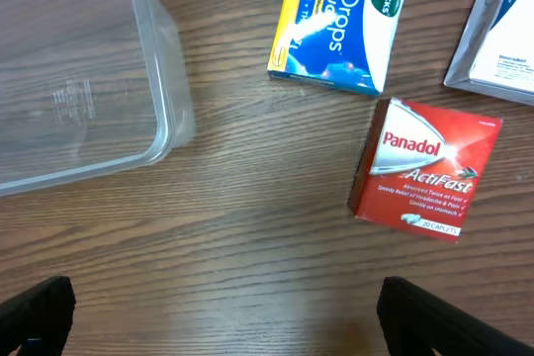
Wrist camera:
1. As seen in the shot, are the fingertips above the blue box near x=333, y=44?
no
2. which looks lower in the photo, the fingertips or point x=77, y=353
point x=77, y=353
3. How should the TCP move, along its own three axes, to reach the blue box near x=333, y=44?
75 millimetres right; 63 millimetres up; 164 millimetres forward
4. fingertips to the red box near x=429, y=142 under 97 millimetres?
no
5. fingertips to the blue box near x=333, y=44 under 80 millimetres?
no
